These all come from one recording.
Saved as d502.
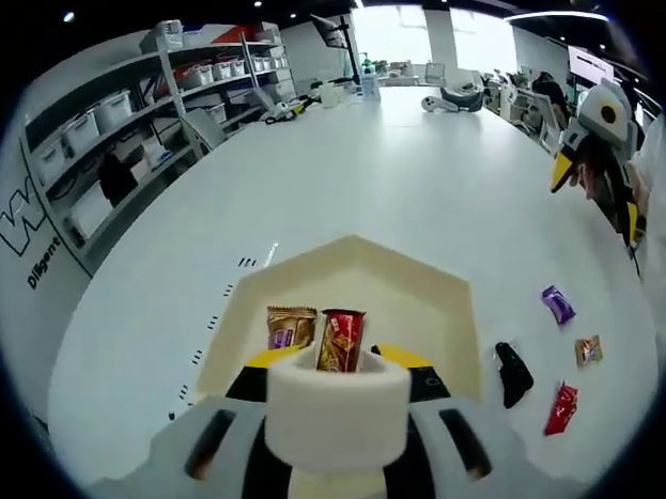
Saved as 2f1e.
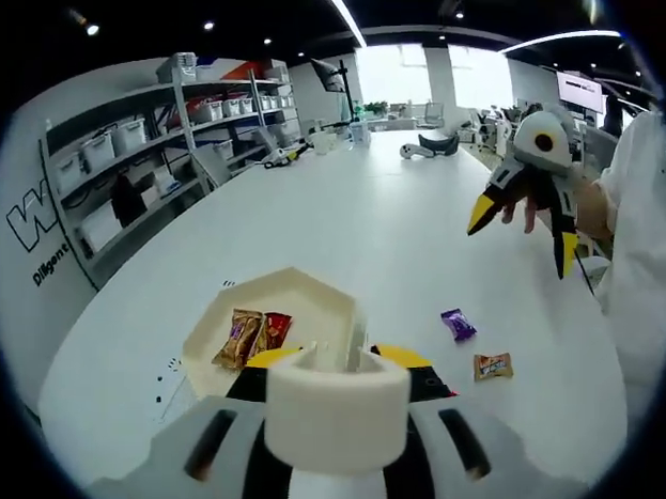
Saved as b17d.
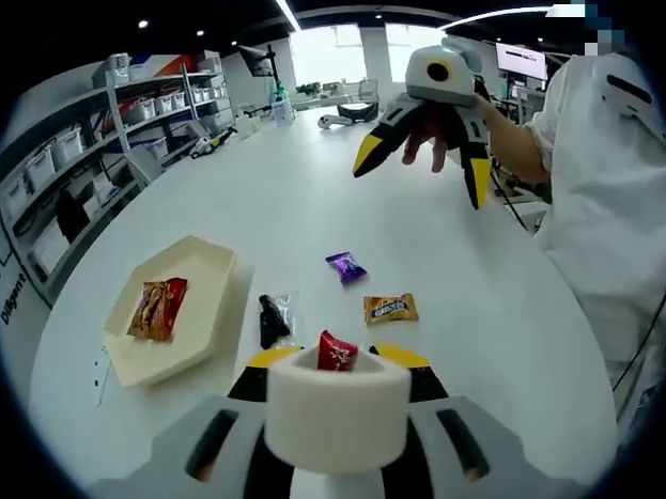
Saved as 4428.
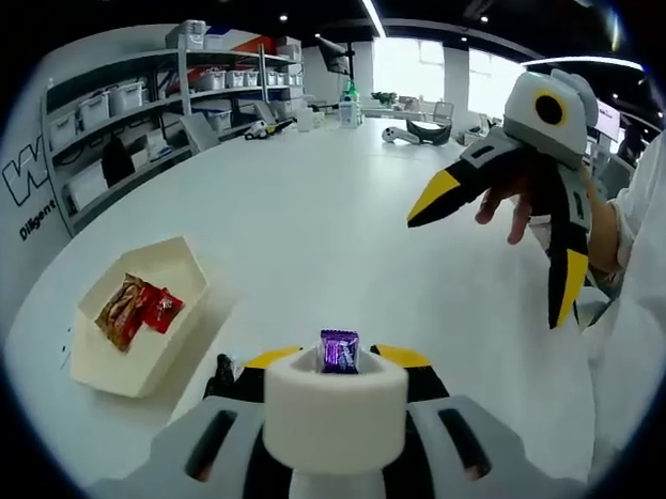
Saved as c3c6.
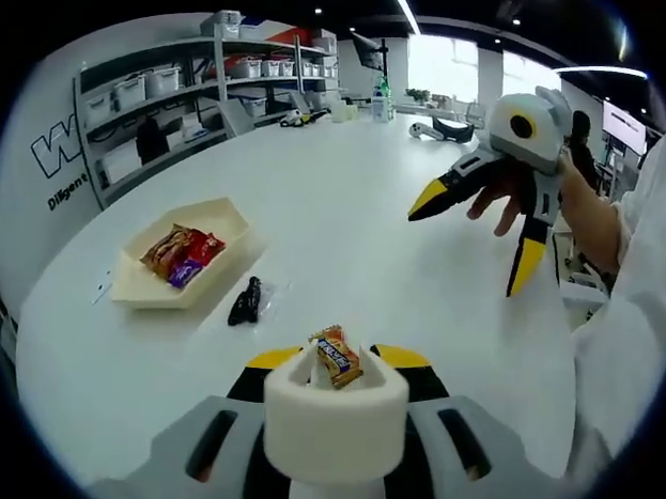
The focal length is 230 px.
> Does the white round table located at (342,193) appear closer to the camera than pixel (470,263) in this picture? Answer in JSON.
{"answer": false}
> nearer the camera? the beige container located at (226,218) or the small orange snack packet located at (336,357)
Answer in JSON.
{"answer": "small orange snack packet"}
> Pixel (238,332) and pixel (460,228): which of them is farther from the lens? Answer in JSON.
{"answer": "pixel (460,228)"}
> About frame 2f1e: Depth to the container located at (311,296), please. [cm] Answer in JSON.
{"answer_cm": 27.8}
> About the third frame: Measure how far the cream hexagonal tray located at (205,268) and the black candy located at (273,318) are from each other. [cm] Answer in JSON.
{"answer_cm": 13.0}
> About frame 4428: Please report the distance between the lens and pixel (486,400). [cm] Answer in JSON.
{"answer_cm": 10.3}
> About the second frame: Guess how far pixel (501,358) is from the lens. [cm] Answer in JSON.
{"answer_cm": 15.7}
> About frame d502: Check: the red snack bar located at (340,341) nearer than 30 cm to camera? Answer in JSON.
{"answer": true}
